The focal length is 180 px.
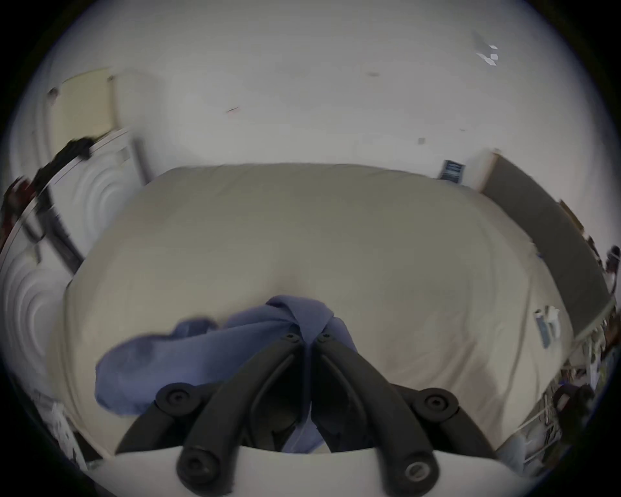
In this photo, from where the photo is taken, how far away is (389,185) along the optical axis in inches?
26.80

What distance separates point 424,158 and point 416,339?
0.997 meters

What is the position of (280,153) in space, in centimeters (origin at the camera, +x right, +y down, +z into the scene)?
(-15.4, -48.0, 83.3)

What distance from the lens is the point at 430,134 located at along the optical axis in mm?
730

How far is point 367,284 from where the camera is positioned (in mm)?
348

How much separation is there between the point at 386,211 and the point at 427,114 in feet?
2.276

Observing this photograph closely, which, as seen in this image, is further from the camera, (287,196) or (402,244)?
(287,196)

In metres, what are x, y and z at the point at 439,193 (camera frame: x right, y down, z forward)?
(0.602, -0.264, 0.699)

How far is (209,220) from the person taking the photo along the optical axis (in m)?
0.462

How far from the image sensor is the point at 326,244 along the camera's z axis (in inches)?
16.53

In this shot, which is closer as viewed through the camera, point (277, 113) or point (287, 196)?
point (287, 196)

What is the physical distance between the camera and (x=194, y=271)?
0.343 metres

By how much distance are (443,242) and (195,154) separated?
118.0 centimetres

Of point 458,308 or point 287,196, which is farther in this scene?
point 287,196

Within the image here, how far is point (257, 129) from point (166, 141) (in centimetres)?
55.5

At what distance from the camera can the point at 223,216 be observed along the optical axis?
47.6cm

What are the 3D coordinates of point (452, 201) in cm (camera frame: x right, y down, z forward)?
(64.9, -21.9, 65.8)

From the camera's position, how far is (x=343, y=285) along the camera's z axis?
1.132 ft

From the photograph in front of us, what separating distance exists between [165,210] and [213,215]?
228mm

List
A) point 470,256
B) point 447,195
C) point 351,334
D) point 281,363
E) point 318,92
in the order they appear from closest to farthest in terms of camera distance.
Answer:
point 281,363 → point 351,334 → point 470,256 → point 318,92 → point 447,195

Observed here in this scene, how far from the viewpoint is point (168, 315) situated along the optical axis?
26.8cm

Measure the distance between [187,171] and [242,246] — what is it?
0.710 m

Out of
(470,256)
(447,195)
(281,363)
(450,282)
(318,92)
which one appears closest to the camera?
(281,363)
